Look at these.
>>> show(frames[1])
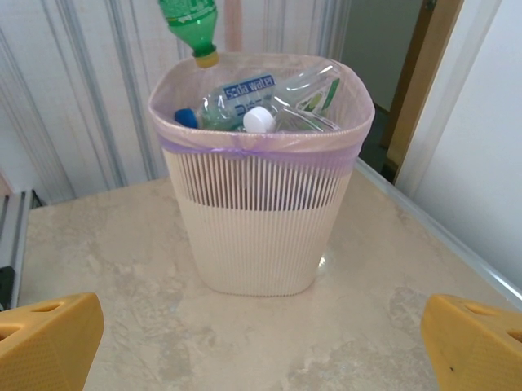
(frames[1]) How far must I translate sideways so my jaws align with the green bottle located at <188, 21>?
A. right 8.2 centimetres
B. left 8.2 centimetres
B
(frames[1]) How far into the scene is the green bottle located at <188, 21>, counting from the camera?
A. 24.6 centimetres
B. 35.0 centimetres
B
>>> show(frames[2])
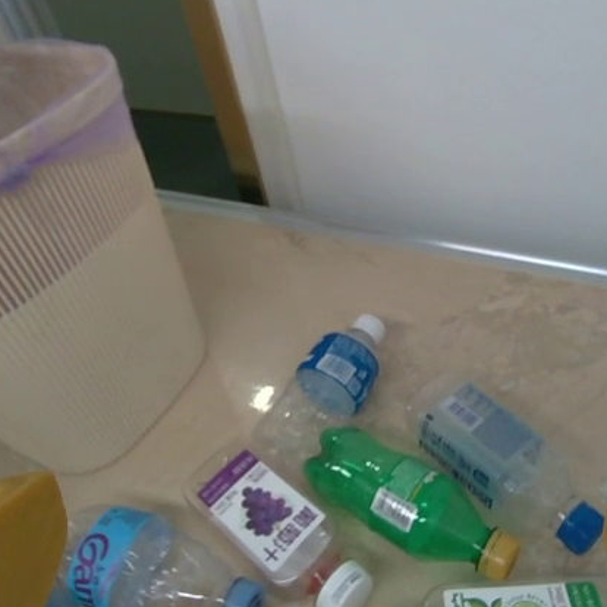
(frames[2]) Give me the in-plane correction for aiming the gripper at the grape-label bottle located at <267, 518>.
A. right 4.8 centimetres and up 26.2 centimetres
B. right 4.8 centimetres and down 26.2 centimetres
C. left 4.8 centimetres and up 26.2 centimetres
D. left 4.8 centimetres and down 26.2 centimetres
D
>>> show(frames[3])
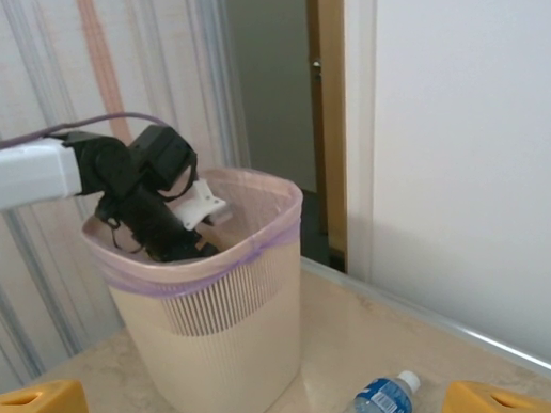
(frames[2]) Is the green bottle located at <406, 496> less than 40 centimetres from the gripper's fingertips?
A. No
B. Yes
B
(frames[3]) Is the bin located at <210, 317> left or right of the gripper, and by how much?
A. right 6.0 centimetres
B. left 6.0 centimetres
B
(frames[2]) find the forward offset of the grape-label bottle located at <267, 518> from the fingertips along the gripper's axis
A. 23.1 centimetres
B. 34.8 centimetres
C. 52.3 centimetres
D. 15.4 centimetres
A
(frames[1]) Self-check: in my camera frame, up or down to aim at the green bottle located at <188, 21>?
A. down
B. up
B
